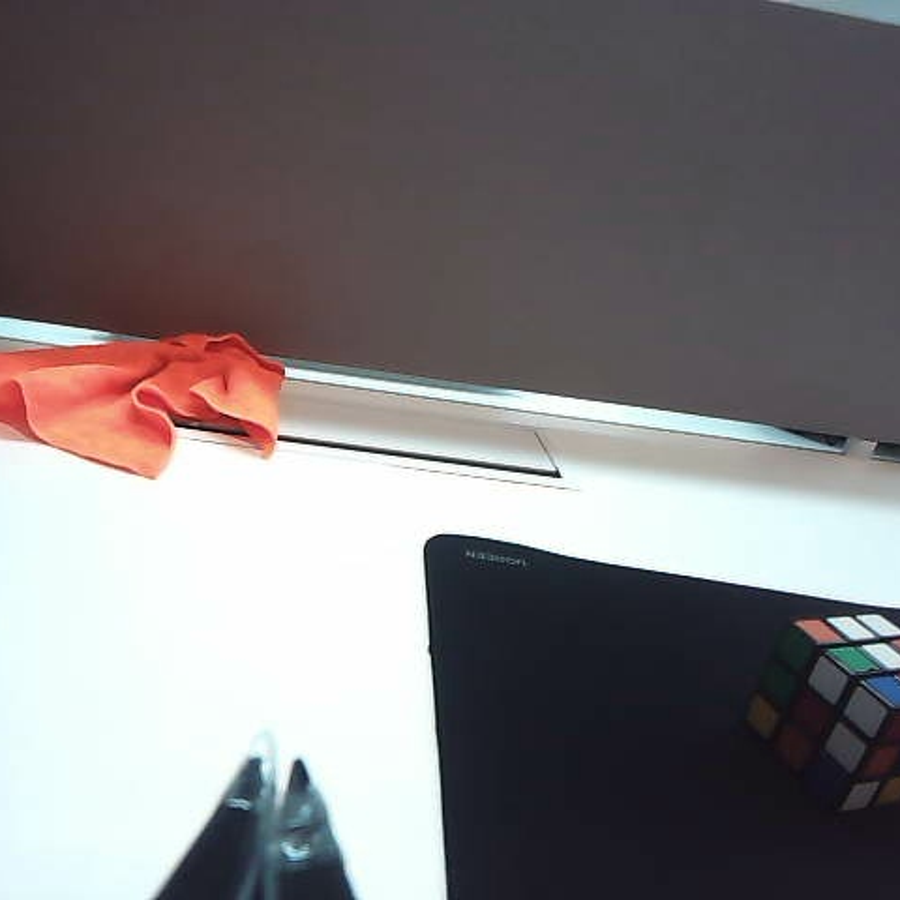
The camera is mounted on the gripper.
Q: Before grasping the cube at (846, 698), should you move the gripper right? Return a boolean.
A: true
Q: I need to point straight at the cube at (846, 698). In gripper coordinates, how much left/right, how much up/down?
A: Right: 0.204m and down: 0.174m.
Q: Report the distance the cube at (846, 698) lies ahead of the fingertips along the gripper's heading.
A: Roughly 0.190m.
